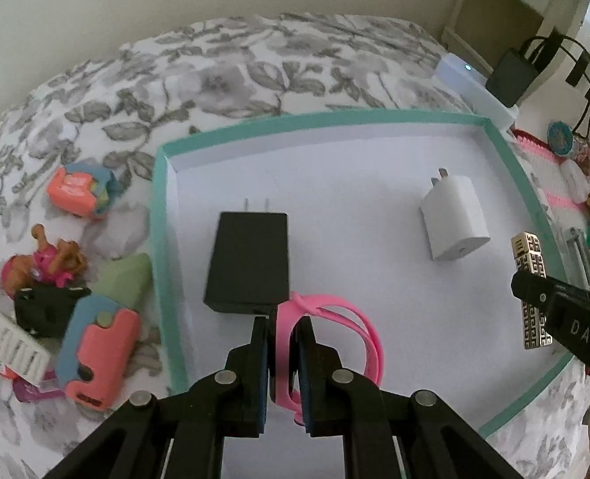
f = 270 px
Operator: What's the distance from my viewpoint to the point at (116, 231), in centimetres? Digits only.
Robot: 16.6
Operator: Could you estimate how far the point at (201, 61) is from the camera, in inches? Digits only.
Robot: 9.6
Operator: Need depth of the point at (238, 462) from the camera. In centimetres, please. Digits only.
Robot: 11.6
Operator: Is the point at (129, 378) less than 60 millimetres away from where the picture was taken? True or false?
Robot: False.
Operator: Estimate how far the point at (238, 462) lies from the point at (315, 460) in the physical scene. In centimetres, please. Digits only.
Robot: 4.5
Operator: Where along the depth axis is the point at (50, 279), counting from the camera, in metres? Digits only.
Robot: 0.128
